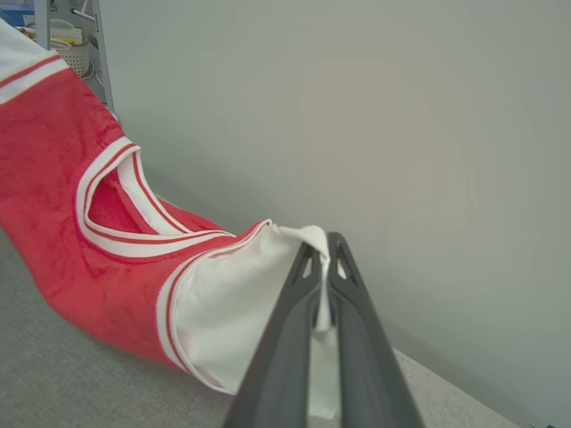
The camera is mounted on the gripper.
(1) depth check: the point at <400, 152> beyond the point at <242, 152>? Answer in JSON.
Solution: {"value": false}
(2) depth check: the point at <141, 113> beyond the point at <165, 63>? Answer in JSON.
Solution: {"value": true}
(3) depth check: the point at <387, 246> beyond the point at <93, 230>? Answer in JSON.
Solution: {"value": true}
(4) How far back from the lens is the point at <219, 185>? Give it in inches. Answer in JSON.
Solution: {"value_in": 24.7}
